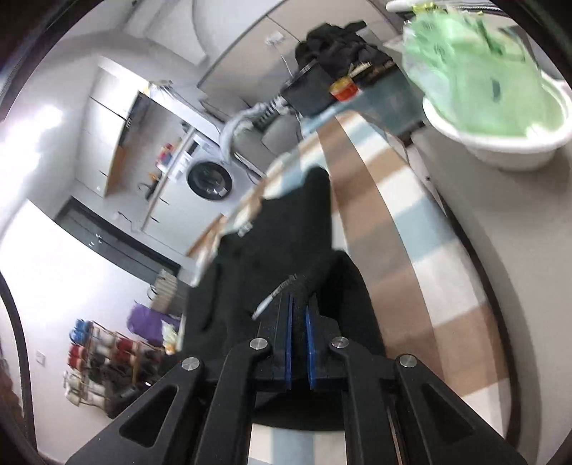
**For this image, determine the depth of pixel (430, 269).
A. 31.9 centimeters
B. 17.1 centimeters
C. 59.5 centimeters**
B

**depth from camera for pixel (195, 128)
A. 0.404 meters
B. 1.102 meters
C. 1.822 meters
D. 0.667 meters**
C

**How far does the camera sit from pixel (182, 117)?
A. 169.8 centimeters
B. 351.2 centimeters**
A

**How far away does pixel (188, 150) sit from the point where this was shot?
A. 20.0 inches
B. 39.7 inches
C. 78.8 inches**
C

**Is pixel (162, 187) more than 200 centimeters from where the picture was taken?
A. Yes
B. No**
A

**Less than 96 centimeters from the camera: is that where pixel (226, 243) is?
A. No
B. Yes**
B

